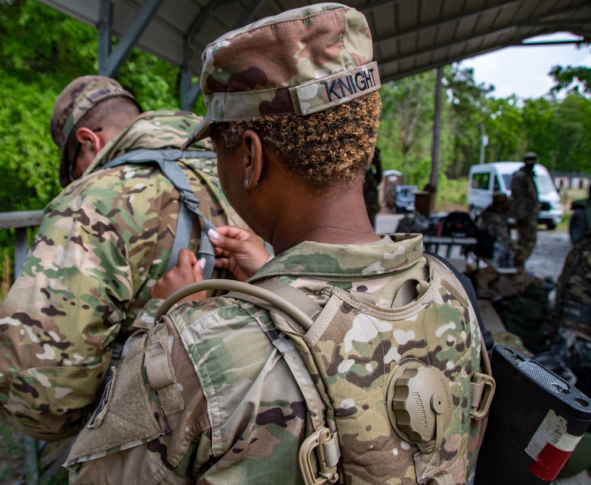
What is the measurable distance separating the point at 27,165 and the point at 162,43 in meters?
2.71

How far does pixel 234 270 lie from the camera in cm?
180

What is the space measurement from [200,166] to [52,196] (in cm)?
486

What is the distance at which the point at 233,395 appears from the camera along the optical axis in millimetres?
891

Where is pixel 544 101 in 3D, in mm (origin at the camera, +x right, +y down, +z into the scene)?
(22817, -12911, 40938)

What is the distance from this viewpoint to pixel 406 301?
105 centimetres

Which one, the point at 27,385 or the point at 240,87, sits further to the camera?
the point at 27,385

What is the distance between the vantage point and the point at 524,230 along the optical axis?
348 inches

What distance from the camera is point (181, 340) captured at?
3.04 feet

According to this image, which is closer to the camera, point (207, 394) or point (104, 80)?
point (207, 394)

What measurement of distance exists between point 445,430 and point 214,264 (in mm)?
1009

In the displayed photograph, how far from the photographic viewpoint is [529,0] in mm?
6148

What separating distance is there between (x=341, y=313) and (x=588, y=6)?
7752mm

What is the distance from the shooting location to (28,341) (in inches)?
55.4

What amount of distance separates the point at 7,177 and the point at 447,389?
6536mm

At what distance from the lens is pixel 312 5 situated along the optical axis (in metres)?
0.98

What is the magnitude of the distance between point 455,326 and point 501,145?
50709mm

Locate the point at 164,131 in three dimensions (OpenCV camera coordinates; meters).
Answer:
(-0.55, -0.46, 1.85)

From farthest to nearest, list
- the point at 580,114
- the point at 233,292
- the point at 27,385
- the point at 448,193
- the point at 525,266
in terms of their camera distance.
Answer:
the point at 580,114 > the point at 448,193 > the point at 525,266 > the point at 27,385 > the point at 233,292

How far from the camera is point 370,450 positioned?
2.93 ft

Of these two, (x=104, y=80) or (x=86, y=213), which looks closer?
(x=86, y=213)

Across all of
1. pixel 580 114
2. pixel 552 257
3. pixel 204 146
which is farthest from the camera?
pixel 580 114

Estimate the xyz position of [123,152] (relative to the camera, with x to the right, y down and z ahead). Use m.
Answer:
(-0.71, -0.37, 1.85)
